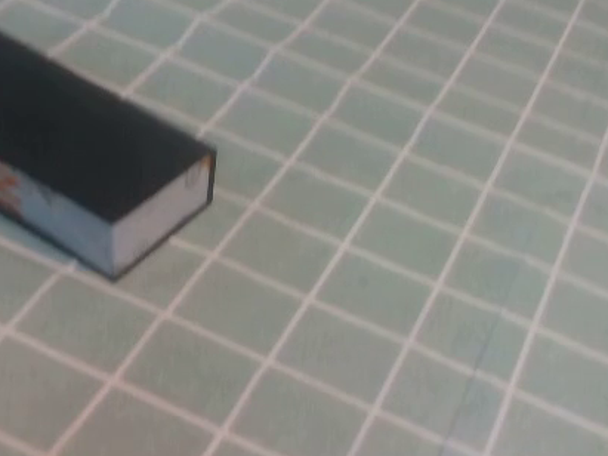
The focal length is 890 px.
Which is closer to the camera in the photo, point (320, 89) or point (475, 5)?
point (320, 89)

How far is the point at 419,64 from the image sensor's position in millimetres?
541

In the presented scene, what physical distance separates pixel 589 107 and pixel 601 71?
43 millimetres

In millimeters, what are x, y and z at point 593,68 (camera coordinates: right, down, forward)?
(183, -101, 564)

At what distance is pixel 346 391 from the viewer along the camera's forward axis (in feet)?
1.19

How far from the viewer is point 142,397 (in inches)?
13.77

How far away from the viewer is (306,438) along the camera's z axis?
0.34 m

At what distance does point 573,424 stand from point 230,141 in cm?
22.0

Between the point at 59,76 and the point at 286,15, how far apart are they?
176mm

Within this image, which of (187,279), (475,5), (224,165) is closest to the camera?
(187,279)

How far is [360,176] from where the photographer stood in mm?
461

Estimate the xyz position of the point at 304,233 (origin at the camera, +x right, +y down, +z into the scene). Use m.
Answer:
(0.000, 0.002, 0.426)

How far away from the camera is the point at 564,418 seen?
14.47 inches

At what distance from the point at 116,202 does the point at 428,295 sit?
0.14 m

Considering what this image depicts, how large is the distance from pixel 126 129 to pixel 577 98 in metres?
0.28

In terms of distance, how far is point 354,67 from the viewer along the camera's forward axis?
0.53m

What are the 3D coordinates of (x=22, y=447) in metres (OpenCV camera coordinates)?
(-0.101, 0.079, 0.329)

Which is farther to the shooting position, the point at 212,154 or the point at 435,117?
the point at 435,117

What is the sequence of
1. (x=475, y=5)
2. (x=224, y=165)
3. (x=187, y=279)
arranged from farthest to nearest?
(x=475, y=5), (x=224, y=165), (x=187, y=279)

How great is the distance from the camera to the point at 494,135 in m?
0.50

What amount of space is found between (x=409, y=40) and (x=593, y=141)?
5.12 inches

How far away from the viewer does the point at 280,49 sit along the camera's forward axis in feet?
1.74

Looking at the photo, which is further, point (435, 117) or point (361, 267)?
point (435, 117)
